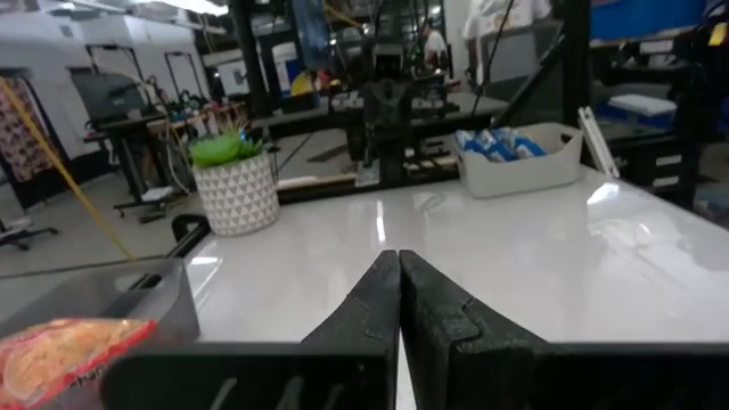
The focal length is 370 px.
Query: depth check: the spot at pixel 677,262 vs the spot at pixel 90,66, which is farther
Result: spot at pixel 90,66
Query: depth check: the spot at pixel 589,290 vs the spot at pixel 158,216, which is farther
Result: spot at pixel 158,216
Query: depth check: the spot at pixel 132,141 vs the spot at pixel 686,293, which is farther
Result: spot at pixel 132,141
Query: Tell me the distance between the camera and the spot at pixel 99,99. (in metres)
Result: 3.83
Query: Using depth, how far is the spot at pixel 158,216 from the spot at pixel 99,99, in metres?
Result: 1.39
